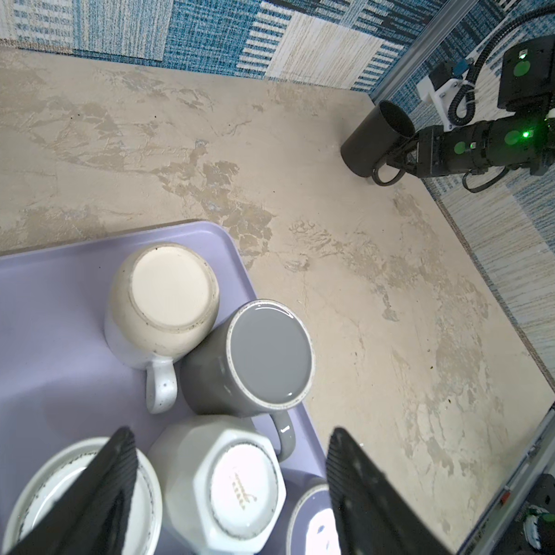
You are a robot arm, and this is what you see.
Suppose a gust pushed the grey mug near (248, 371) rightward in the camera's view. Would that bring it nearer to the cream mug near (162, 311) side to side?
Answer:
no
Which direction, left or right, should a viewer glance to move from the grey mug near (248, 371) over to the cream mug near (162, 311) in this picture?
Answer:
left
